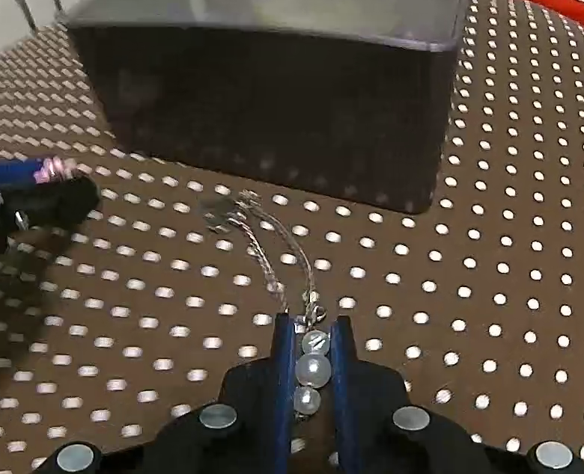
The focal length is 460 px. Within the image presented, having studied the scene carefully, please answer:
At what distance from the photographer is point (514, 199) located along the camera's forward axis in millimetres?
162

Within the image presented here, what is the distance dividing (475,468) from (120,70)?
0.166m

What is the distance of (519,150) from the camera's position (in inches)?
6.95

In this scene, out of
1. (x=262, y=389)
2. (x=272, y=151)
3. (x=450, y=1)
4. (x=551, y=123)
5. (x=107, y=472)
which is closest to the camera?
(x=107, y=472)

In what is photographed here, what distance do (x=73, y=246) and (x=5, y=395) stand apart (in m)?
0.065

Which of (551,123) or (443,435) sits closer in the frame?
(443,435)

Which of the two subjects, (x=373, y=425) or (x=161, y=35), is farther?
(x=161, y=35)

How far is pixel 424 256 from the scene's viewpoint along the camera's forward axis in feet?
0.500

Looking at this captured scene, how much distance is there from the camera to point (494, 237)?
0.504ft

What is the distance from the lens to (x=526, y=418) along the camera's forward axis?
0.378ft

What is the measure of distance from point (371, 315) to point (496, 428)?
5.3 cm

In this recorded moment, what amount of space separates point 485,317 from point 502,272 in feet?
0.062

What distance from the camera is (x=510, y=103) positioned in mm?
195

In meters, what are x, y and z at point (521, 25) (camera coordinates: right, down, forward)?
(0.138, -0.127, 0.234)

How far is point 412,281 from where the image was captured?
0.483 feet

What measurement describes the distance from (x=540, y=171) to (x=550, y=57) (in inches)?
3.71

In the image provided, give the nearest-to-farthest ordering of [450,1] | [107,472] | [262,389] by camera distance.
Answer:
[107,472] < [262,389] < [450,1]

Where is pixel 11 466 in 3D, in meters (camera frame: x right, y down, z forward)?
(-0.092, 0.076, 0.118)

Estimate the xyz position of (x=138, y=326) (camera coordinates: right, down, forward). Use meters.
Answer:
(-0.051, 0.030, 0.147)

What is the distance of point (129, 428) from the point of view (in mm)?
126

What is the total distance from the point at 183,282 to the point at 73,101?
0.147 meters

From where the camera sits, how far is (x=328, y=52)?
12.2 cm

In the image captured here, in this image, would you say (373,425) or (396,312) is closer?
(373,425)
